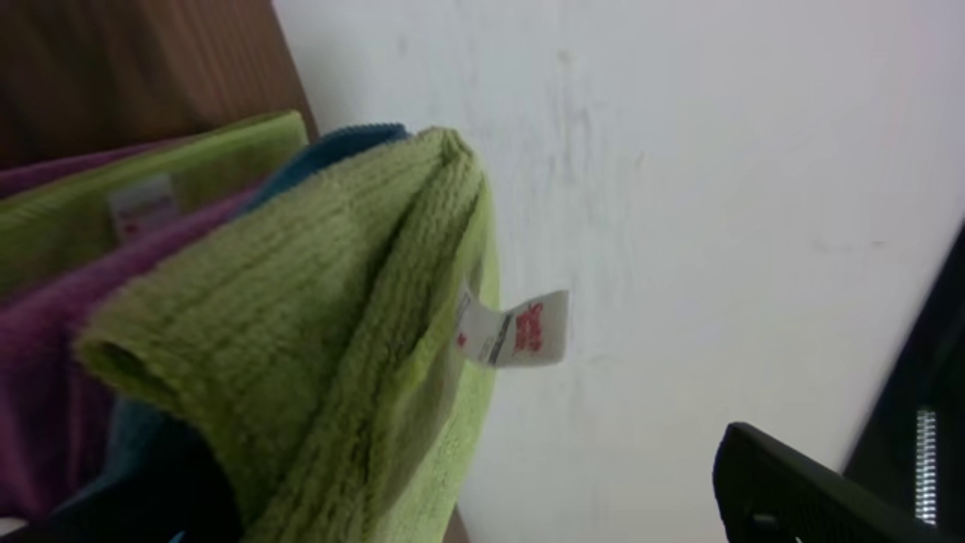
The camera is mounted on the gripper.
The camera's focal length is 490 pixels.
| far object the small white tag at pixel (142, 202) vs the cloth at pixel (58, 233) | the small white tag |
